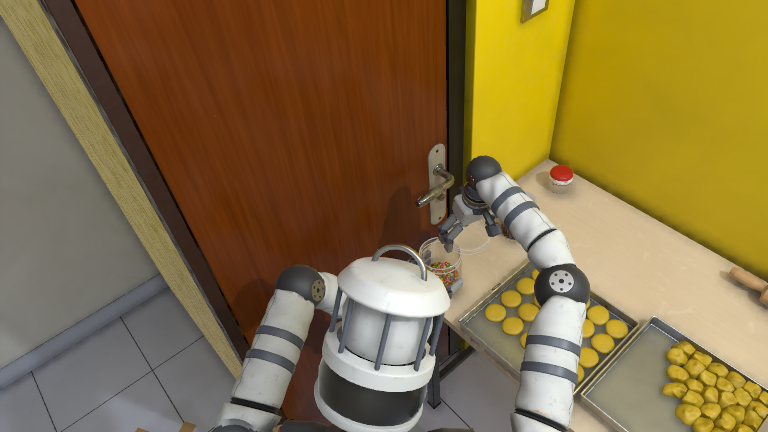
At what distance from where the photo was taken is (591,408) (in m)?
1.105

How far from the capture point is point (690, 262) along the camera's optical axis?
1.337 m

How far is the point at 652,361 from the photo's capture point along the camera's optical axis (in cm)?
116.9

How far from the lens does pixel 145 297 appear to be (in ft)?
7.689

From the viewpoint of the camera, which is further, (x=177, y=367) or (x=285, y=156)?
(x=177, y=367)

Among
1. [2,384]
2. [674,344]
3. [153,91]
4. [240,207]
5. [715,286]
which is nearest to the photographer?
[153,91]

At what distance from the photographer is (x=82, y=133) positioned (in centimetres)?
144.1

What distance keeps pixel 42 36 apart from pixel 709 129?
1304 mm

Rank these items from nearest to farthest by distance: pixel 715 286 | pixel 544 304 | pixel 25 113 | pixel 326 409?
pixel 326 409
pixel 544 304
pixel 715 286
pixel 25 113

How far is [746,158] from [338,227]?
88.5cm

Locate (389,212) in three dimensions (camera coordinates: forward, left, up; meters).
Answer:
(1.315, -0.013, 0.008)

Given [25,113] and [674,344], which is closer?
[674,344]

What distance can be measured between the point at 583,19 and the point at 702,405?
0.879 meters

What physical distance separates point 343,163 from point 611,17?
0.700 m

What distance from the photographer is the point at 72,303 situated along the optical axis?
213.5 centimetres

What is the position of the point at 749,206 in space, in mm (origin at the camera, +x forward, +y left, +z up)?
(1232, -813, 21)

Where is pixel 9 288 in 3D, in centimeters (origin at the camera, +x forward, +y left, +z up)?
(193.6, 130.8, -25.3)

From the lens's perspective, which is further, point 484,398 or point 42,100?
point 484,398

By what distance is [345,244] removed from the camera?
126.8cm

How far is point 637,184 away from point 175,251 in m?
1.139

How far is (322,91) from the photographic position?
0.983 meters

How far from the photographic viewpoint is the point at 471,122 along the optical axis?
129.2cm

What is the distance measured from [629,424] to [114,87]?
1077 mm
